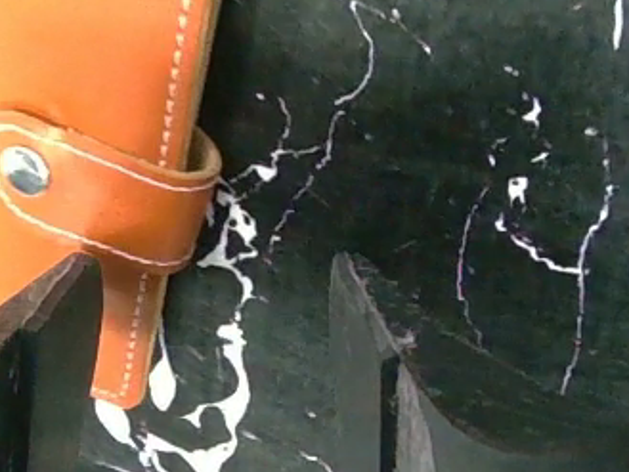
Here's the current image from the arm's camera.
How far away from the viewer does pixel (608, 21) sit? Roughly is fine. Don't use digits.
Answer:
twelve centimetres
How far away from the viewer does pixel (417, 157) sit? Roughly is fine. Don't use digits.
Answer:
fourteen centimetres
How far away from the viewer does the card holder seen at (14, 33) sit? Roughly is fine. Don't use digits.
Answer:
thirteen centimetres
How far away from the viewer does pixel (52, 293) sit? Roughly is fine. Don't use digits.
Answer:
twelve centimetres
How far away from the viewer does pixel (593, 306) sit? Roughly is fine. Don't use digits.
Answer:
fourteen centimetres
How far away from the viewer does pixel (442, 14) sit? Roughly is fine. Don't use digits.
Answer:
thirteen centimetres
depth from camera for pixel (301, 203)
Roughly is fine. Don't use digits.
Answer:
fifteen centimetres
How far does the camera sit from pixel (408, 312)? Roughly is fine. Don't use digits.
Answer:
eleven centimetres
